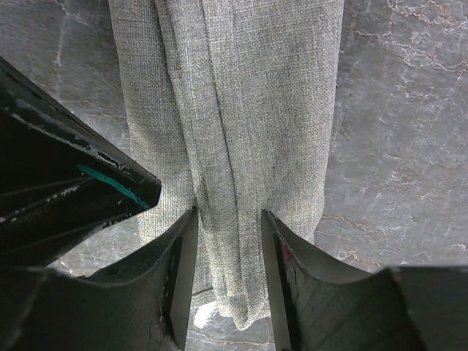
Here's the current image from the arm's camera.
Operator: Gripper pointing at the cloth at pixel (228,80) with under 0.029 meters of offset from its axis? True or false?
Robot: false
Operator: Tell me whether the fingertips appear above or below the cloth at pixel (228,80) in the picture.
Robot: below
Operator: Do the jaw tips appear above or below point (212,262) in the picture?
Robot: above
